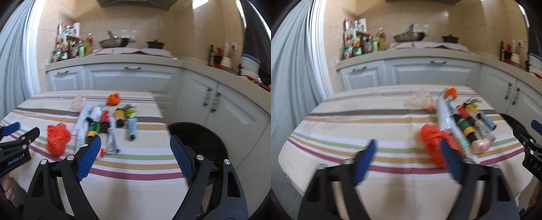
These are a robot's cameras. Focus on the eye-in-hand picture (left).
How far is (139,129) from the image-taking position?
25.1cm

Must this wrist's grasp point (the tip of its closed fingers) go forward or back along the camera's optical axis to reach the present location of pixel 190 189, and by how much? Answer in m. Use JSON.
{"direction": "back", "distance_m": 0.086}

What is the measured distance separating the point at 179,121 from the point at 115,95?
70.4 cm

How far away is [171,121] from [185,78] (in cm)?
45.8

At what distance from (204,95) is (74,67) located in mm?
947

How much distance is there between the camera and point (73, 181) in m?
0.046

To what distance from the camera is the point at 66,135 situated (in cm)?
18.0

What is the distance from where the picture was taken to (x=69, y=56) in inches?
27.53

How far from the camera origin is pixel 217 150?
29.6cm

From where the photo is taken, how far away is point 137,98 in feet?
1.392

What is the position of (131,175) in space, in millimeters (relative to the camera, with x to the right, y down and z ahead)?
(-6, 107, 143)

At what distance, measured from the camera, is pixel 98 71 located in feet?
2.389

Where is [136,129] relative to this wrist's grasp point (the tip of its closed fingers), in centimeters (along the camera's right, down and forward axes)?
(0.1, 1.4, 12.0)

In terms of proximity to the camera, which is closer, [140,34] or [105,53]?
[105,53]

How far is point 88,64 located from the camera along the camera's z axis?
68.9 cm

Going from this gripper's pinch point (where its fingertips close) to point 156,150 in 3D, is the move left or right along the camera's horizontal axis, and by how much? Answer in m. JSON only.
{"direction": "right", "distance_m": 0.039}

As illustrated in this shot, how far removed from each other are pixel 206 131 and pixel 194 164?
391mm

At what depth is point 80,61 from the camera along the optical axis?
2.149 feet

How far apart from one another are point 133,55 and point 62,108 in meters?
0.579

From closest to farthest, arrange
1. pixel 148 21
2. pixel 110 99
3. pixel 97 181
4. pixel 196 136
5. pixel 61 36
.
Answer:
1. pixel 97 181
2. pixel 110 99
3. pixel 196 136
4. pixel 61 36
5. pixel 148 21

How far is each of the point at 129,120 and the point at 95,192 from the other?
0.628 ft

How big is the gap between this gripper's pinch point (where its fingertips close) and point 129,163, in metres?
0.070

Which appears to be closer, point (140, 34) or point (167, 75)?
point (167, 75)

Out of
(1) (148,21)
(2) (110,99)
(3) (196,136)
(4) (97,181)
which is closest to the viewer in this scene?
(4) (97,181)

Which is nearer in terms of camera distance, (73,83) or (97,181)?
(97,181)

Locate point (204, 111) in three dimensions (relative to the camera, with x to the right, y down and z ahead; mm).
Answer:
(411, 15, 536)

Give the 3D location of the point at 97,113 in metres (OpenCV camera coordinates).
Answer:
(-0.102, 0.012, 0.262)
